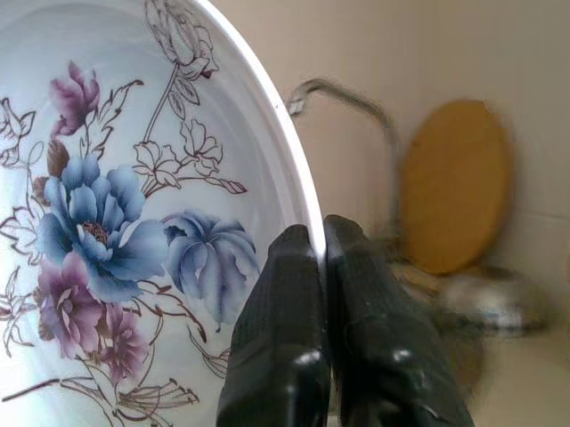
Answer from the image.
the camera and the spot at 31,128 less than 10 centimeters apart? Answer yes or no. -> No
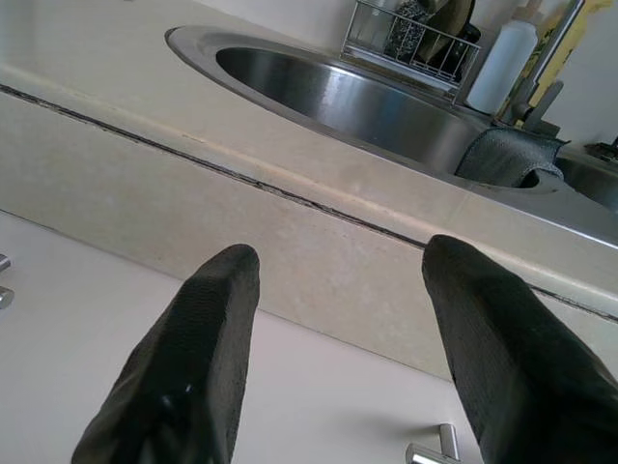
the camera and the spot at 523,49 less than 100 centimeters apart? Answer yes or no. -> Yes
